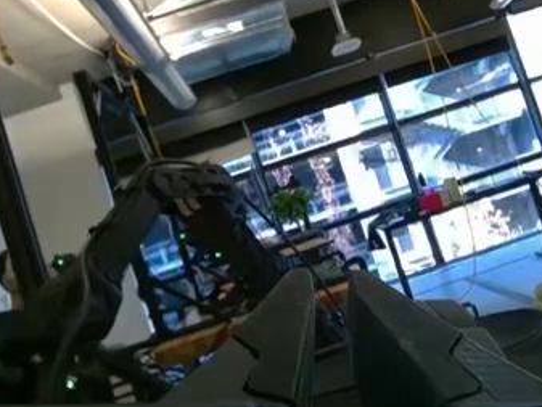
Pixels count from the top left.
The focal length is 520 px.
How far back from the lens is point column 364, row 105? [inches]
Somewhere near 160 inches.
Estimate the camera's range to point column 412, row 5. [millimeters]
I'd say 4017 millimeters.
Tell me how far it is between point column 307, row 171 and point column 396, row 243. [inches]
I'd say 34 inches.
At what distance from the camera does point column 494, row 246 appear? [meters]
It's 3.82 meters away.
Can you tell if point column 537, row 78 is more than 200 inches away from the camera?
No
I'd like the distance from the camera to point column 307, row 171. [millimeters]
4080 millimeters, roughly.
